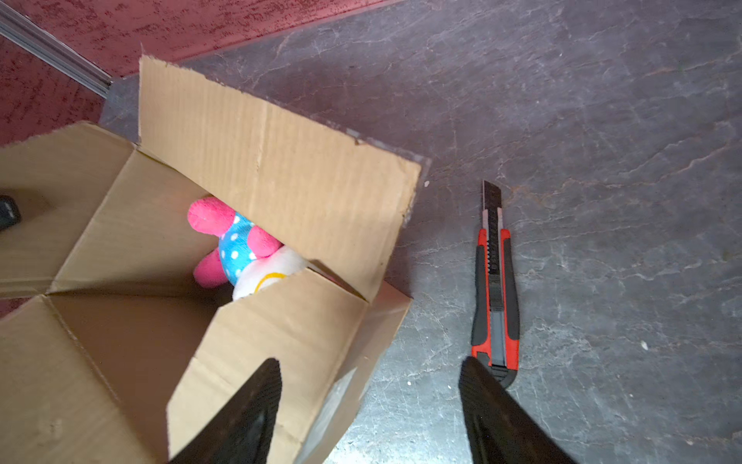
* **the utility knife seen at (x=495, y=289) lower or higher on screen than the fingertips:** higher
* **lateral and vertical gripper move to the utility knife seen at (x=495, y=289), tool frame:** 12.5 centimetres right; 7.5 centimetres down
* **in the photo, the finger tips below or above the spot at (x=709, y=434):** above
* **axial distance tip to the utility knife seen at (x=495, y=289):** 13.3 centimetres
